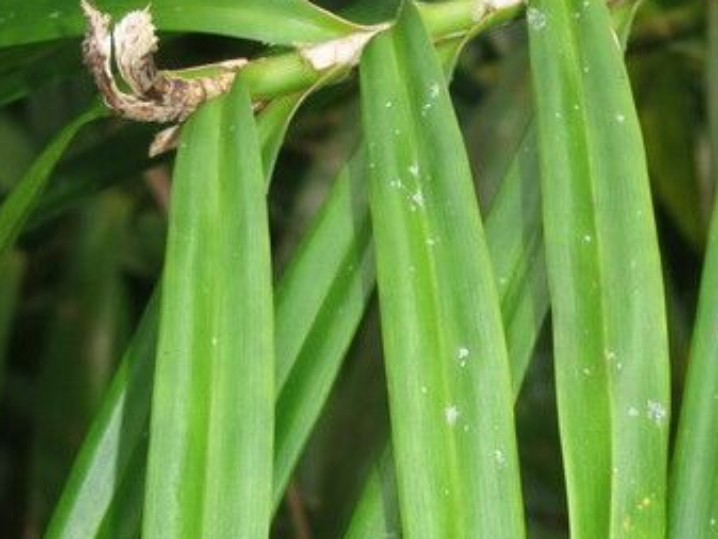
1. Need depth of the green leaf at 599,499 from the camera.
(A) 0.667 metres
(B) 0.465 metres
(C) 0.324 metres
(B) 0.465 metres
2. Find the depth of the yellowish dry leaf fragment.
(A) 0.139 metres
(B) 0.489 metres
(C) 0.261 metres
(D) 0.917 metres
(B) 0.489 metres
3. Depth of the surface at 165,439 from the viewer?
(A) 0.474 metres
(B) 0.329 metres
(A) 0.474 metres
4. Camera-to-surface at 305,373 range?
(A) 3.337 metres
(B) 1.783 metres
(C) 0.509 metres
(D) 0.953 metres
(C) 0.509 metres
5. Is the surface at 339,271 in excess of 1 metre from the lens?
(A) Yes
(B) No
(B) No
